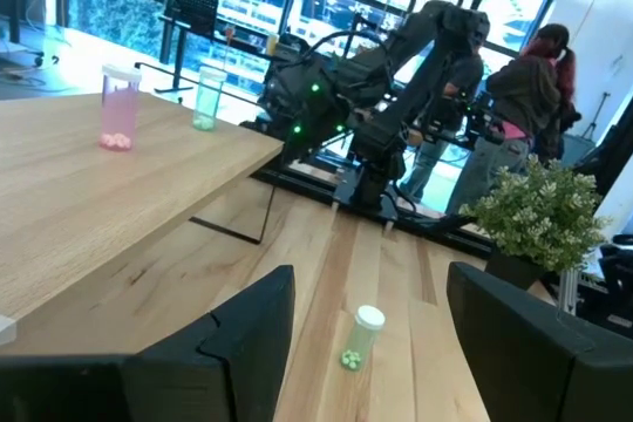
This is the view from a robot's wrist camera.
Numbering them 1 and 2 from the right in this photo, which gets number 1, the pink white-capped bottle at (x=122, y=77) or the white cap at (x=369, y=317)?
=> the white cap
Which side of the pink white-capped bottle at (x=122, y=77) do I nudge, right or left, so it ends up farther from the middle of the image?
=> right
